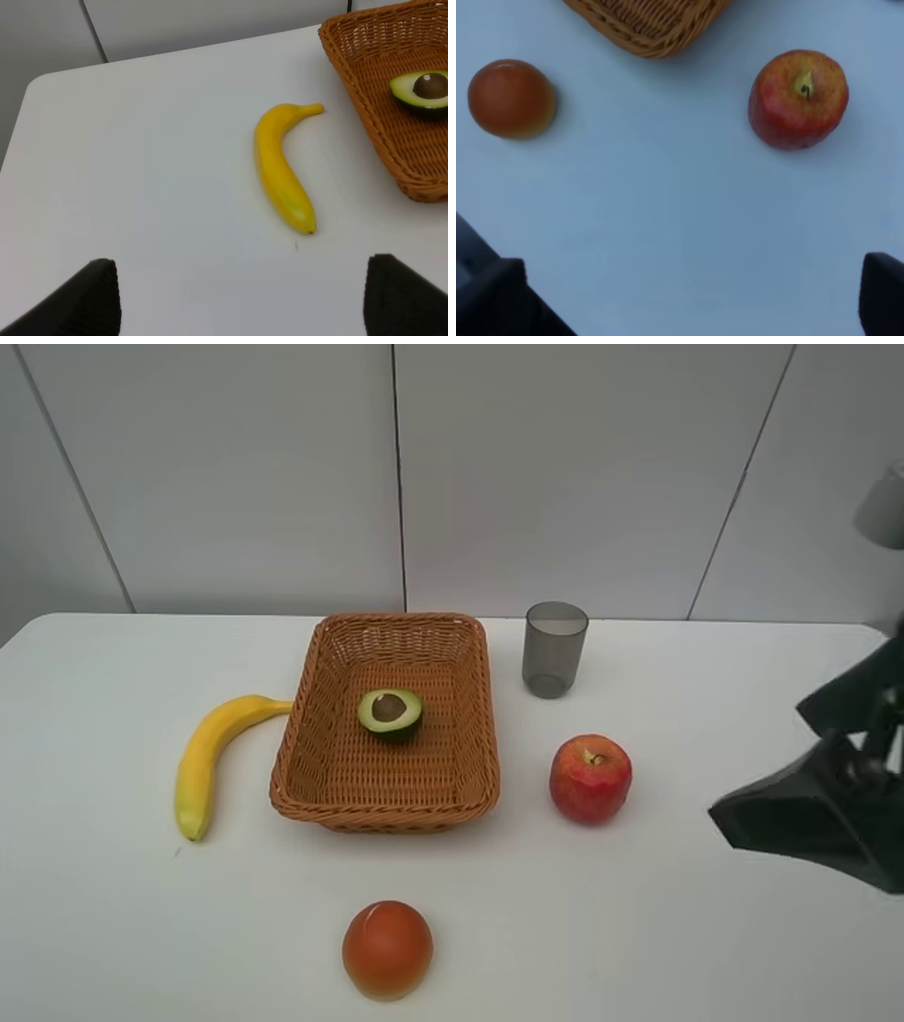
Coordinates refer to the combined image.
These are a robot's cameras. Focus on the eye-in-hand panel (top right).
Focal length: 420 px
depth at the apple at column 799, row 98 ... 31.0 cm
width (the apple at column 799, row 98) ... 7.0 cm
